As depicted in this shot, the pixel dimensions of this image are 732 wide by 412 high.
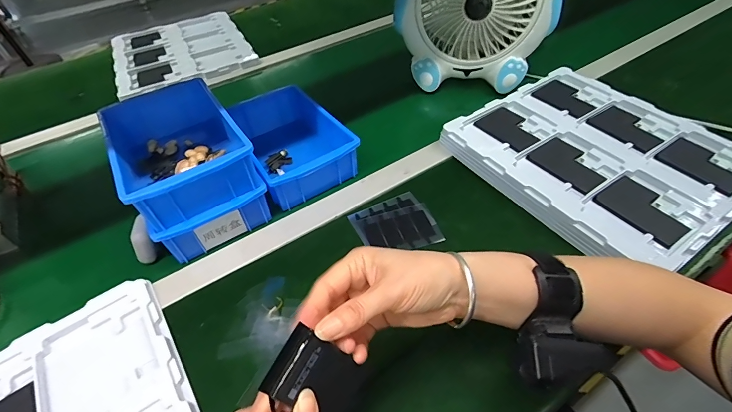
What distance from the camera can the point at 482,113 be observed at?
0.564 meters

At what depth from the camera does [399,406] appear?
325 millimetres

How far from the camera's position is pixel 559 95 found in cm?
62.2

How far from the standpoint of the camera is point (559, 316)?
281 millimetres

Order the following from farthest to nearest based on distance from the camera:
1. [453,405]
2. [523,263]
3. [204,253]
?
[204,253]
[453,405]
[523,263]

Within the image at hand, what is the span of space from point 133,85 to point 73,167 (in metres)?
0.198

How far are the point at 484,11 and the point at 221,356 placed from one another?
60.3cm

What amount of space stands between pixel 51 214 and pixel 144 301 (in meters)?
0.370

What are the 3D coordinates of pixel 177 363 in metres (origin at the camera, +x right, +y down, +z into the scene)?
(-0.181, 0.152, 0.349)

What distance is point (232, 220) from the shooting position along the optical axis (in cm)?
43.8

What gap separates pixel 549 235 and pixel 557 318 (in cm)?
18.9

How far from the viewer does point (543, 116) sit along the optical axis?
1.848ft

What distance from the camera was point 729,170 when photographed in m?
0.476

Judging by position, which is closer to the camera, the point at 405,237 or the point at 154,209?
the point at 154,209

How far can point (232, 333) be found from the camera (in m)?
0.375

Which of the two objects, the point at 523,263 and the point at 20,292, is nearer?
the point at 523,263

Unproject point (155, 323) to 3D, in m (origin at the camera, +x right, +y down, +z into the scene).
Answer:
(-0.217, 0.121, 0.375)

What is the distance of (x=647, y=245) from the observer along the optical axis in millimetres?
397

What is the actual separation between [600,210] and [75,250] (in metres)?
0.730

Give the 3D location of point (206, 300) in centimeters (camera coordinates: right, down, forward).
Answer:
(-17.5, 10.3, 39.9)

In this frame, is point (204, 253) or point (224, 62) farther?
point (224, 62)

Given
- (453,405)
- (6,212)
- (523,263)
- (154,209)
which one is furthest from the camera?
(6,212)

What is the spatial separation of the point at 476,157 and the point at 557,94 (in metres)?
0.244
